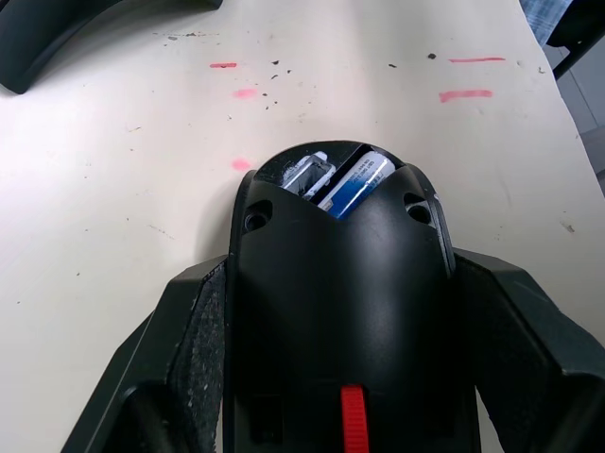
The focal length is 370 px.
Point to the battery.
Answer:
(355,181)

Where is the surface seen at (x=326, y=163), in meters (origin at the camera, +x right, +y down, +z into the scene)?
(0.006, -0.018, 0.105)

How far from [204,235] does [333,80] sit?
82mm

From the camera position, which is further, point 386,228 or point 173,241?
point 173,241

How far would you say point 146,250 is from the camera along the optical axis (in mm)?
119

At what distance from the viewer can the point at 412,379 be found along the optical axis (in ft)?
0.248

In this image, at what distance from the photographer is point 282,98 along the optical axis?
147 millimetres

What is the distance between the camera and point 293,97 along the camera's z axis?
147mm

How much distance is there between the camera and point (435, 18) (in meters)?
0.167

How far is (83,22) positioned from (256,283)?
5.74 inches

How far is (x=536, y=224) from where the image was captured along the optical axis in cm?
12.1

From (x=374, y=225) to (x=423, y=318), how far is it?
0.078ft

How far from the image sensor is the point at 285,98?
0.147 metres

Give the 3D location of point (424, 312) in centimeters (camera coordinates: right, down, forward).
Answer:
(2.6, 1.9, 8.1)

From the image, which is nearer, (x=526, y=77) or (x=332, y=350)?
(x=332, y=350)

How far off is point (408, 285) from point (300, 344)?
0.090ft

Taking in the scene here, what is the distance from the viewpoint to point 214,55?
15.9cm
